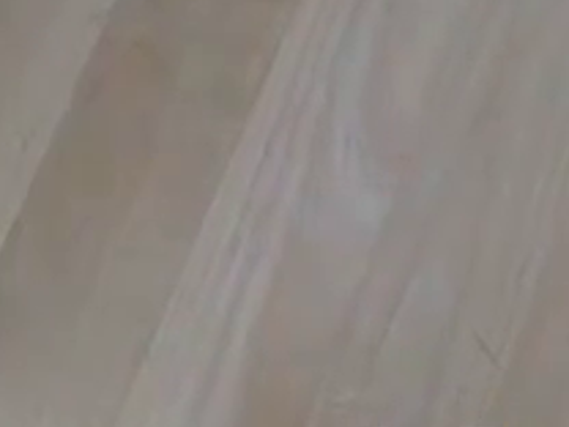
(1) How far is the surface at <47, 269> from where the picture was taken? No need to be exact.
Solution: 24 cm
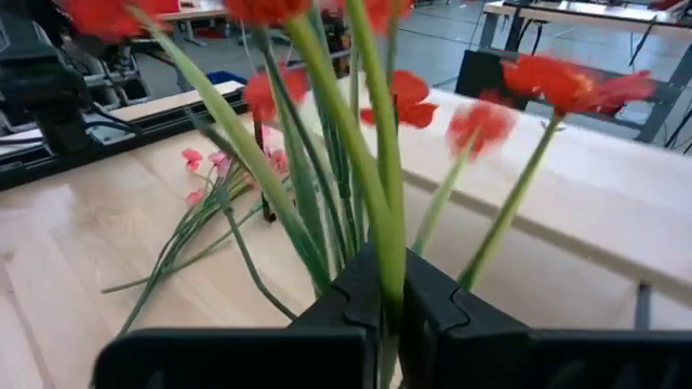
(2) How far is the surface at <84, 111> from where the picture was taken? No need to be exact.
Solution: 55 cm
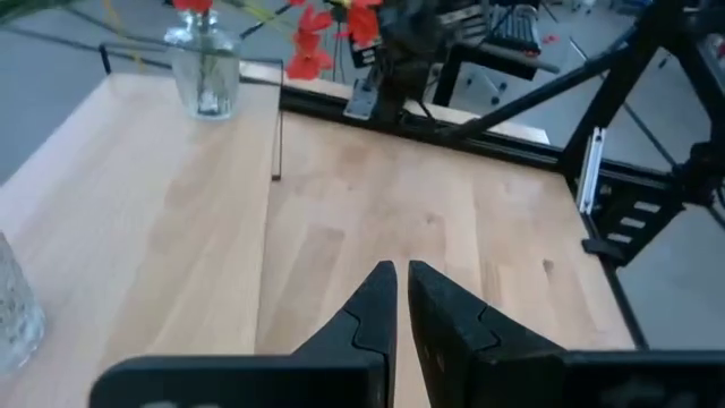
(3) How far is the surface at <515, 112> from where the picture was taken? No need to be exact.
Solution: 64 cm
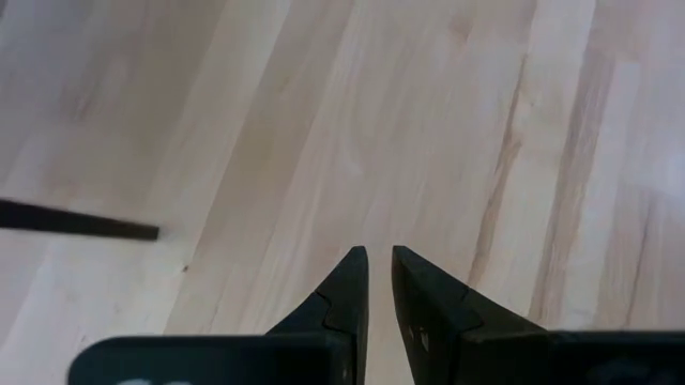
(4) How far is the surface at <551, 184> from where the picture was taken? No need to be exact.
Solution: 26 cm
